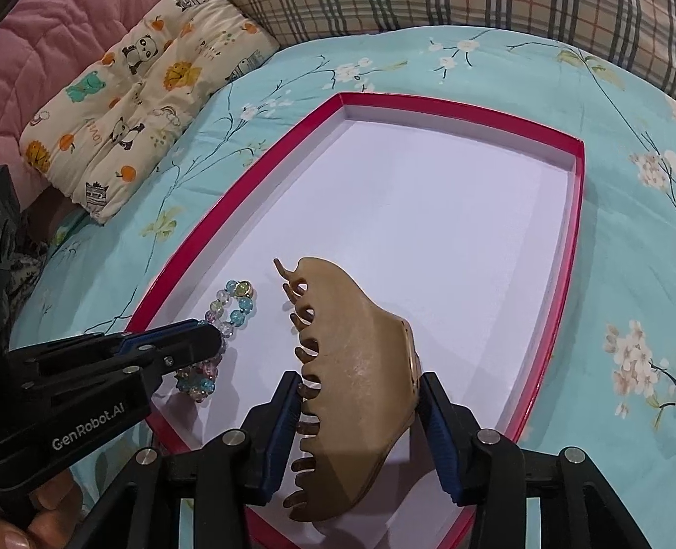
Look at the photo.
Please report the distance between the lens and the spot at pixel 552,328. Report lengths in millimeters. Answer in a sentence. From where the picture was taken, the spot at pixel 552,328 is about 104 millimetres away.
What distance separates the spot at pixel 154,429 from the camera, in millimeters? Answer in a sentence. In camera coordinates, the spot at pixel 154,429 has a depth of 125 millimetres.
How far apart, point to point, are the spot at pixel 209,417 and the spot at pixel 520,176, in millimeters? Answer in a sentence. Measured in 3D, the distance from the spot at pixel 209,417 to the spot at pixel 520,176 is 249 millimetres.
